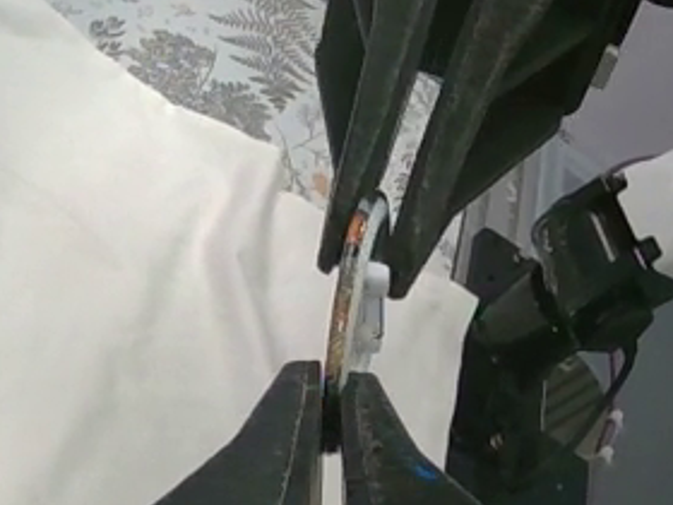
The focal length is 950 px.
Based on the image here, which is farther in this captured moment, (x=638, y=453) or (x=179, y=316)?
(x=638, y=453)

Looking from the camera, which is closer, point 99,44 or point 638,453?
point 99,44

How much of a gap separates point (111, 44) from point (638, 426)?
458mm

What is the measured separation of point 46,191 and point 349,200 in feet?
1.20

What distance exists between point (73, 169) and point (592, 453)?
1.269ft

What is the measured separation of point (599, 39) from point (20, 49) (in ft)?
1.44

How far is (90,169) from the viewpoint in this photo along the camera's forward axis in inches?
20.83

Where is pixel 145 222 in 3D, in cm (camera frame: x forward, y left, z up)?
(53.0, 10.7, 1.7)

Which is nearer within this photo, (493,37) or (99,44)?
(493,37)

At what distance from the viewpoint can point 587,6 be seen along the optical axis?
0.18m

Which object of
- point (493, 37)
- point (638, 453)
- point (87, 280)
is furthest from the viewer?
point (638, 453)

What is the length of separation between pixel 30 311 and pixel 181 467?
0.11 meters

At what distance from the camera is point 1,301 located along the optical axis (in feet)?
1.49

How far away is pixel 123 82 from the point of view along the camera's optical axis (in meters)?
0.58

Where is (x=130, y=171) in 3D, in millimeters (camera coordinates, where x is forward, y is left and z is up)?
(544, 118, 46)

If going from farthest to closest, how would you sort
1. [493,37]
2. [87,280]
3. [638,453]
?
[638,453] > [87,280] > [493,37]

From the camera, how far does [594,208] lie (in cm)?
55.2

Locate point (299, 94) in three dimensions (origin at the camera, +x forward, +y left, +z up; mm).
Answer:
(683, 27, 113)

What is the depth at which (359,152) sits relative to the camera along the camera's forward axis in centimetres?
16.9

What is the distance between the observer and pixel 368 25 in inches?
6.52

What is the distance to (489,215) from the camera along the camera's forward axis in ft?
2.42

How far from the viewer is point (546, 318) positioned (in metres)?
0.59

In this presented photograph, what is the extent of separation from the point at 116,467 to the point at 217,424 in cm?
6.2
